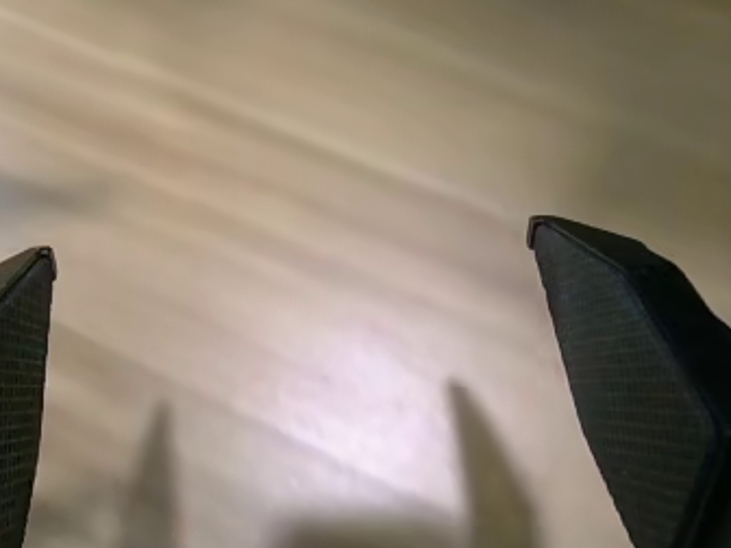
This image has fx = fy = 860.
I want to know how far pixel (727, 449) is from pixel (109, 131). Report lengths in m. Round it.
0.20 m
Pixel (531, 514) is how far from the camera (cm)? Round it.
22 cm
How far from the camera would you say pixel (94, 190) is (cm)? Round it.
24 cm
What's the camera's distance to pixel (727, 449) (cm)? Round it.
8 cm
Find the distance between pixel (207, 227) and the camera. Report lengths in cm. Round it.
24 cm
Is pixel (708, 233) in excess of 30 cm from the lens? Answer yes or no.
no
